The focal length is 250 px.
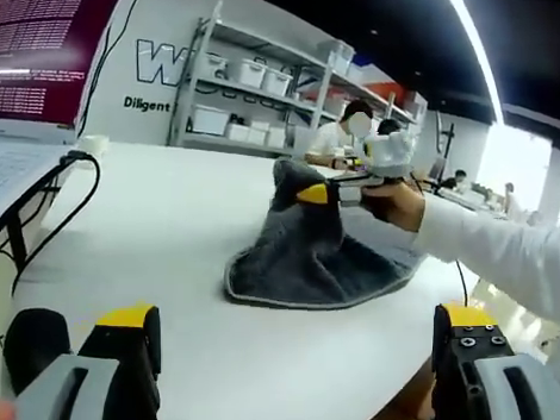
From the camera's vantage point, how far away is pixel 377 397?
6.59 inches

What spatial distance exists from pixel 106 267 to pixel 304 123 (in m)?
3.594

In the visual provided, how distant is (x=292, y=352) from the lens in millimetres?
214

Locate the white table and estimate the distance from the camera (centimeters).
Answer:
(181, 211), 46.1 centimeters

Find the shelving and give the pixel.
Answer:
[253, 93]

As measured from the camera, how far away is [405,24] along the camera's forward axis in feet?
7.768

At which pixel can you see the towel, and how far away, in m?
(306, 264), 0.344 m

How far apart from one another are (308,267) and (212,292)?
13.5 centimetres

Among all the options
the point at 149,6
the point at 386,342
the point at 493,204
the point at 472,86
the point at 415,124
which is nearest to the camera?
the point at 386,342

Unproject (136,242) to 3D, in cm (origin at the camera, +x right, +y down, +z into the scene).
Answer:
(-20.6, 4.8, 31.8)

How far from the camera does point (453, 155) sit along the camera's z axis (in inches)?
205.03

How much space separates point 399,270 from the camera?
0.395 m

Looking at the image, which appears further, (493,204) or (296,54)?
(493,204)

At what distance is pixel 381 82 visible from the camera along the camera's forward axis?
170.72 inches

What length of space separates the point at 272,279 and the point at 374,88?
5.007 metres

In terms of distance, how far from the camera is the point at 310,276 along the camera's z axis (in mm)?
328

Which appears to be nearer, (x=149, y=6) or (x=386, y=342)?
(x=386, y=342)

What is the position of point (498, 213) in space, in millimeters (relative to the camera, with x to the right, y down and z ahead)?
(3156, 98, 2639)

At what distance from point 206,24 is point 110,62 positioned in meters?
1.080

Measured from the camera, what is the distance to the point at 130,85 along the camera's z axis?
6.708 feet
